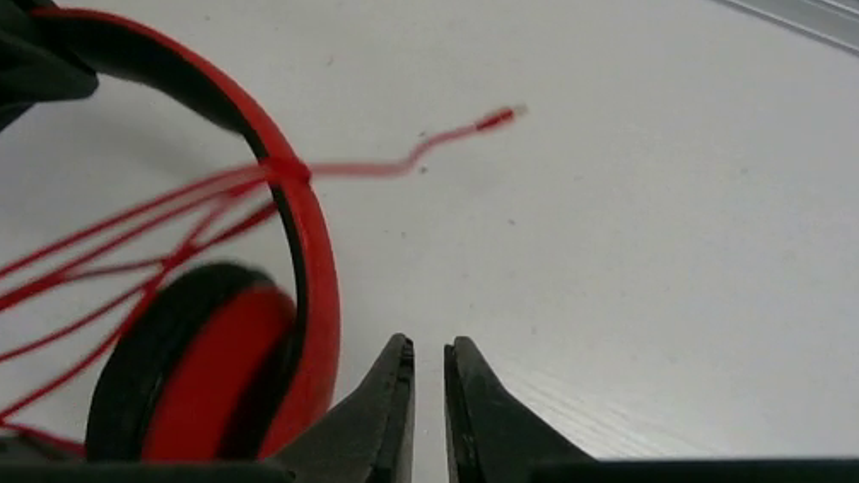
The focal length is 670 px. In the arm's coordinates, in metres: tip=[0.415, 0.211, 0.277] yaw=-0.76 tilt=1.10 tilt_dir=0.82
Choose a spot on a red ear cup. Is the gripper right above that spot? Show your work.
Red ear cup: at (142, 367)
Where the gripper would land: (436, 399)
Error right in the image ≈ -0.077 m
Error up in the image ≈ 0.000 m
Image right, in the arm's axes = (cos(yaw), sin(yaw)) = (cos(-0.76), sin(-0.76)) = (0.725, -0.689)
Image up, in the arm's axes = (-sin(yaw), cos(yaw)) = (0.689, 0.725)
Move = error right × image right + error up × image up = -0.077 × (0.725, -0.689) + 0.000 × (0.689, 0.725) = (-0.056, 0.053) m
New position = tip + move = (0.415, 0.211) + (-0.056, 0.053) = (0.359, 0.264) m
Distance to move = √((-0.056)² + 0.053²) = 0.077 m
Lined up (within 0.02 m)? 0.077 ≥ 0.02, so no
